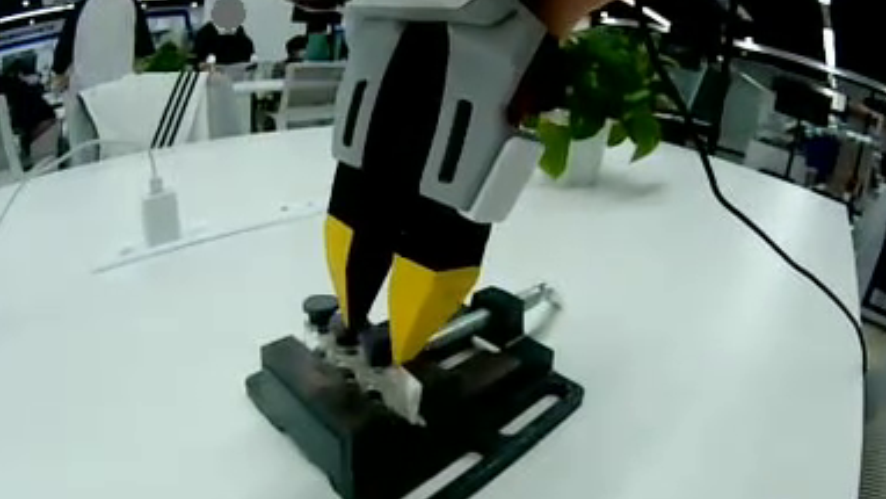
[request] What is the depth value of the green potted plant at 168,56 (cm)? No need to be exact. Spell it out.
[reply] two hundred thirty-two centimetres
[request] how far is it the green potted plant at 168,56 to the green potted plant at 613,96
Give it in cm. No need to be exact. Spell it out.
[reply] three hundred ten centimetres
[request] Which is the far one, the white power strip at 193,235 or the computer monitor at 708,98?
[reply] the computer monitor
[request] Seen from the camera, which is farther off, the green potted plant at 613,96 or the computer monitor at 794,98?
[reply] the computer monitor
